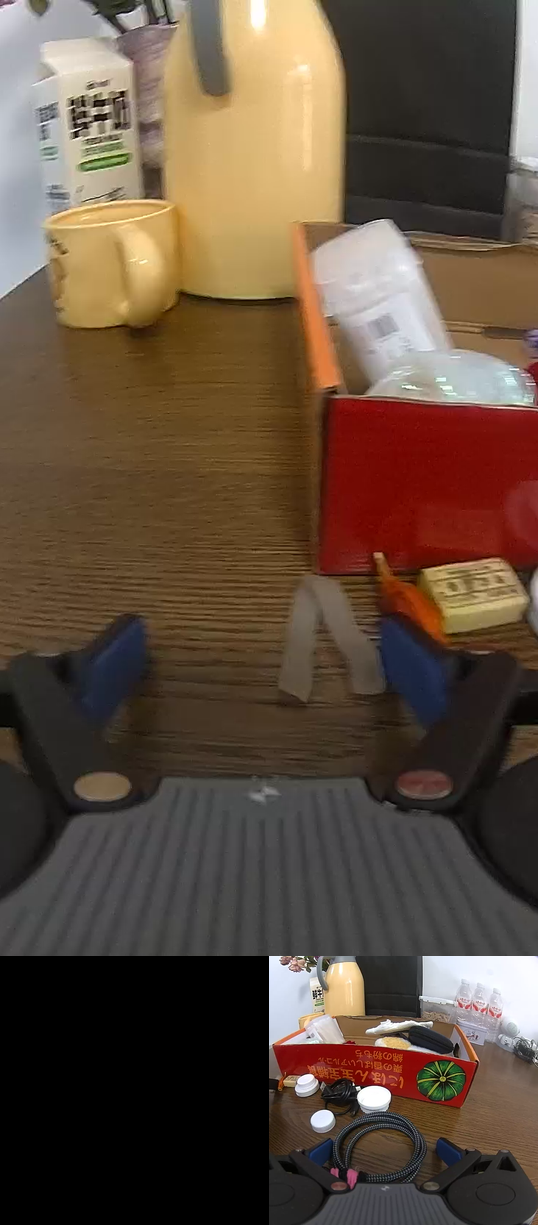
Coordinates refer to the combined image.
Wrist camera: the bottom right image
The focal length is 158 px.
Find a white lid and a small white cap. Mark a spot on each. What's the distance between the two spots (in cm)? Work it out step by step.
White lid: pixel (374, 1099), depth ≈ 18.9 cm
Small white cap: pixel (323, 1120), depth ≈ 17.0 cm
Offset in the image plane ≈ 6.3 cm
Depth offset = 18.9 - 17.0 = 1.9 cm
Straight-line distance = √(offset in the image plane² + depth offset²) = √(6.3² + 1.9²) = 6.6 cm
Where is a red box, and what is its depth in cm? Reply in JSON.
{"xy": [343, 1068], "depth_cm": 20.9}
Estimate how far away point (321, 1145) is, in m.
0.11
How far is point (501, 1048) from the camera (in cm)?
45.7
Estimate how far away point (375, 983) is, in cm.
45.3
